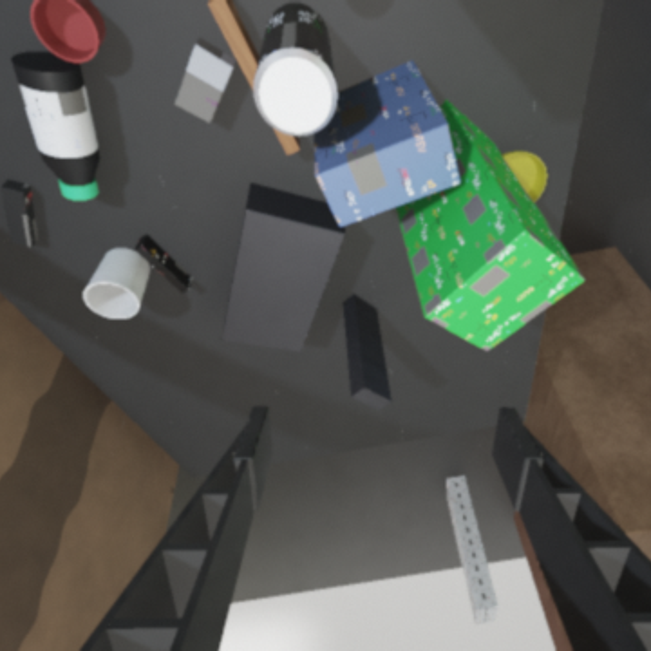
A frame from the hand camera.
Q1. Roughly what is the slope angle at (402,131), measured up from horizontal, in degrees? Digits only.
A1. 89

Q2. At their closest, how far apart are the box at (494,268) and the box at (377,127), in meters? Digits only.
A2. 0.008

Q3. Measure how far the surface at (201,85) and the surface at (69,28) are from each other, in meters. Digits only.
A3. 0.103

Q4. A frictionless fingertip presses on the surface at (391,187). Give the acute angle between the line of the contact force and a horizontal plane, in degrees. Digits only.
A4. 90

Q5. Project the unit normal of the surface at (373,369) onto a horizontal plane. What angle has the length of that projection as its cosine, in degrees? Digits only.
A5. 0

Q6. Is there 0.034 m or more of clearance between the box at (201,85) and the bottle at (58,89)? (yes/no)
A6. Yes.

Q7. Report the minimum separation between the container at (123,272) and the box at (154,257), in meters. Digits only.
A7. 0.015

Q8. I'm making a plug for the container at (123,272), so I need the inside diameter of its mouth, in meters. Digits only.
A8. 0.050

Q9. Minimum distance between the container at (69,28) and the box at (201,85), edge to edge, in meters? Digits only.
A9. 0.061

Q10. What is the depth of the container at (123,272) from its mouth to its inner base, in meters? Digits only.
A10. 0.056

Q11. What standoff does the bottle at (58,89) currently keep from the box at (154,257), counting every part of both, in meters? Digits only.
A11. 0.066

